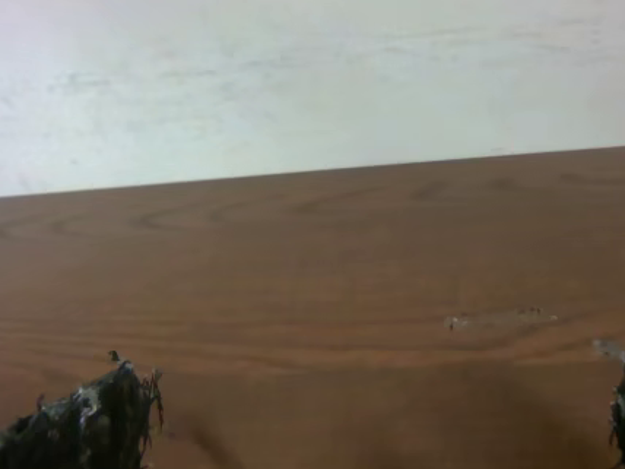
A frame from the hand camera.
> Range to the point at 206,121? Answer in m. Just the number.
0.625
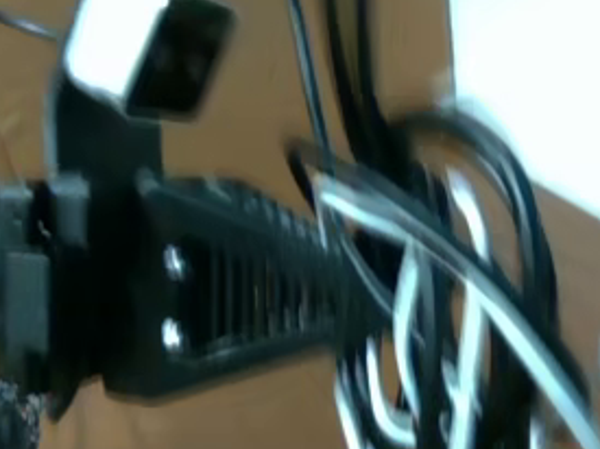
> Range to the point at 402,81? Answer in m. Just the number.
0.987
